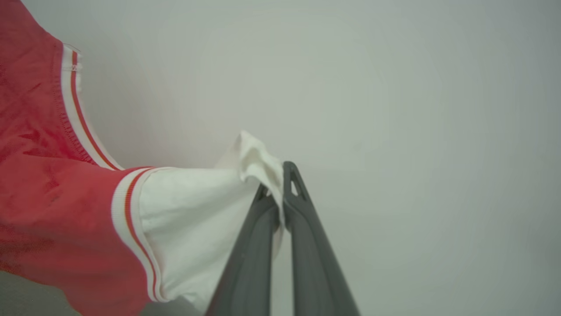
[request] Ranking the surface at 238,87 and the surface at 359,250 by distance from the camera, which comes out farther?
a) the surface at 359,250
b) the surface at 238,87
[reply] a
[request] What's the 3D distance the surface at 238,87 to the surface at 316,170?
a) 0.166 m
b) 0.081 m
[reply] a
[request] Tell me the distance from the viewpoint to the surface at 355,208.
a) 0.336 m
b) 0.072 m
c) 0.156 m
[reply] a
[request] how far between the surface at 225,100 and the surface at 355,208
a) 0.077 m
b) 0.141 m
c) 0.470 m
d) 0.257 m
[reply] d
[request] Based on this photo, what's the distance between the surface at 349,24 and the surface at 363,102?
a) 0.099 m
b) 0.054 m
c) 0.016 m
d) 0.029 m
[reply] a
